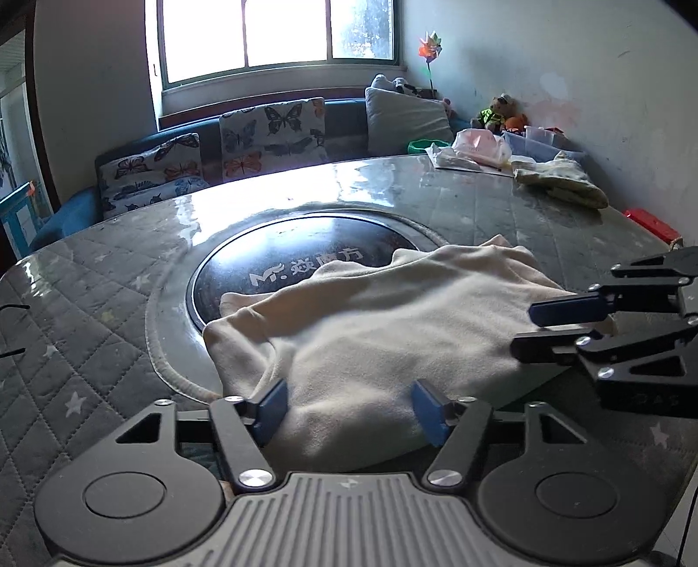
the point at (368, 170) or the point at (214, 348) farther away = the point at (368, 170)
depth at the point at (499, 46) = 140 centimetres
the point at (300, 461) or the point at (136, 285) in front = the point at (300, 461)
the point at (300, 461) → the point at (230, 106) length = 225 centimetres
